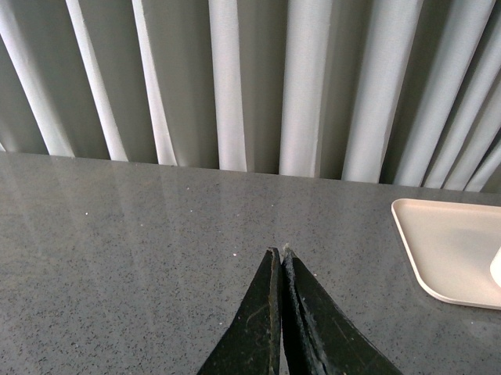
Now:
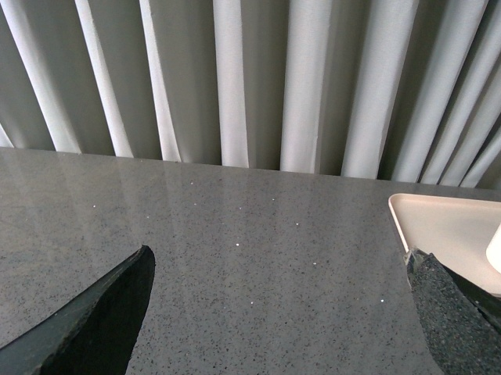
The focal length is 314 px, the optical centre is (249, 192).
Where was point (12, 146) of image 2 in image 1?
[3, 150]
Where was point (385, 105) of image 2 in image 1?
[388, 108]
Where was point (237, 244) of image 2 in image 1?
[234, 254]
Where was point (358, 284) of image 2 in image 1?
[360, 297]
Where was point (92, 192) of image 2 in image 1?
[85, 198]
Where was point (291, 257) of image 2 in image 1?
hidden
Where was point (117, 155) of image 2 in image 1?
[112, 159]
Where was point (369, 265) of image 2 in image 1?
[372, 276]
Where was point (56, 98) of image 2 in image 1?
[48, 101]
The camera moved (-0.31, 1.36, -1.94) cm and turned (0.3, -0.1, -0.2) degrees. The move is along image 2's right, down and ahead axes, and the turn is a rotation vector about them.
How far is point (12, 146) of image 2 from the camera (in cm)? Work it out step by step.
Same point in image 1: (3, 150)
Lens distortion: small
With the camera's turn undone = (3, 150) rotated by (-0.3, 0.1, 0.2) degrees = (4, 151)
Shift in x = 4 - 12 = -8 px, too small to triangulate
Depth ~ 75.7 cm
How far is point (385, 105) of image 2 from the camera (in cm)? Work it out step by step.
Same point in image 1: (388, 108)
Lens distortion: small
With the camera's turn undone = (388, 108) rotated by (-0.3, 0.1, 0.2) degrees = (389, 110)
Shift in y = 110 - 105 = 5 px, too small to triangulate
Depth ~ 55.4 cm
